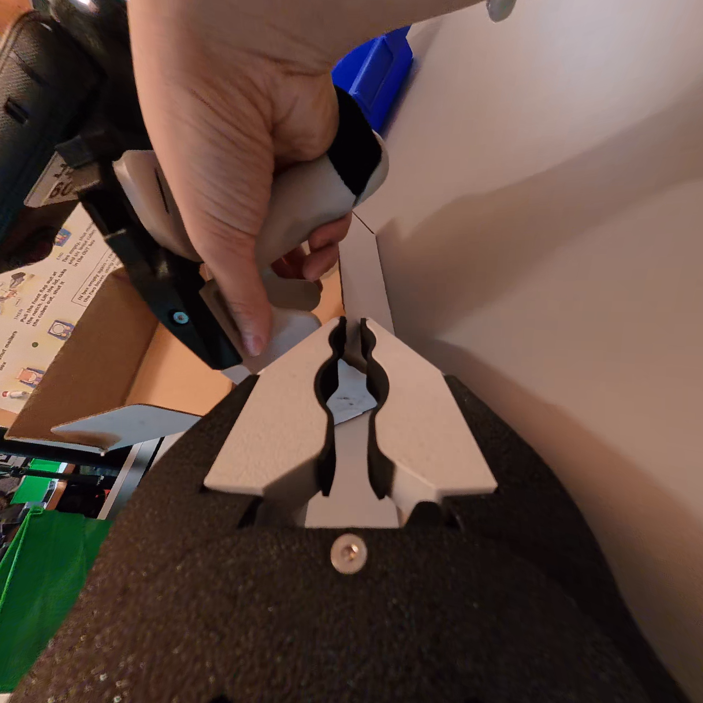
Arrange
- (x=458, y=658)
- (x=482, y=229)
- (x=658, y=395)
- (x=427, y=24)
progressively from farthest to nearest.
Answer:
(x=427, y=24)
(x=482, y=229)
(x=658, y=395)
(x=458, y=658)

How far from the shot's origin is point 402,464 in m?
0.068

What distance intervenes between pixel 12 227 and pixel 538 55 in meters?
0.319

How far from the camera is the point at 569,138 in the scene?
157 mm

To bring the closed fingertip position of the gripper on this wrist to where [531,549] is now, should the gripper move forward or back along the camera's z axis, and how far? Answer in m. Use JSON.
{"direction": "back", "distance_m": 0.098}

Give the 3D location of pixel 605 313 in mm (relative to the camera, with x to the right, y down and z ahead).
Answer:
(97, -14, 113)

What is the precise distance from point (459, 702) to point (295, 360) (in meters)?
0.084

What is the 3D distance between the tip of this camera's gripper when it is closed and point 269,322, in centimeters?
4.1

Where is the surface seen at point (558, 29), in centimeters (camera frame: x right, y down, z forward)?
(13.9, -21.6, 19.8)

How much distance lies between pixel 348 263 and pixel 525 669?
164mm

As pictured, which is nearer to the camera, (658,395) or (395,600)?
(395,600)

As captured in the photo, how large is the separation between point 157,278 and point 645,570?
0.184 m

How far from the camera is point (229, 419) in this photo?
0.080 m

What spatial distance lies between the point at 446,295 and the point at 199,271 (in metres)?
0.133

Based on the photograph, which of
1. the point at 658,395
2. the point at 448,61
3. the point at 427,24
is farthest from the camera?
the point at 427,24

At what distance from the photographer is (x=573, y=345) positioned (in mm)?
116

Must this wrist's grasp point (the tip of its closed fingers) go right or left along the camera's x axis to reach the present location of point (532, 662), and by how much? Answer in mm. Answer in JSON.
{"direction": "right", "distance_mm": 24}

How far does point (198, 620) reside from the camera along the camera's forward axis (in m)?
0.043

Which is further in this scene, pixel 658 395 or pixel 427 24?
pixel 427 24

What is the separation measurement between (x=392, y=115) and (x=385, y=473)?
1.331 feet

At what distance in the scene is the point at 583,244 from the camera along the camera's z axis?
0.130 metres

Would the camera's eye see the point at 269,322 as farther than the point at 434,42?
No

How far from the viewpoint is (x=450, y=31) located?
0.321 m

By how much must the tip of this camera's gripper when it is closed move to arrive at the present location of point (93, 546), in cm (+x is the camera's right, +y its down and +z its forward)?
(-26.9, 21.8, 15.5)

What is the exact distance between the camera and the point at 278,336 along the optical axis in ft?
0.521

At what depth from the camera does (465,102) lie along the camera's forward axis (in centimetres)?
24.2

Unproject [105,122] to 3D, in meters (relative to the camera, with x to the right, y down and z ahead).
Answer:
(-0.091, -0.085, 0.109)
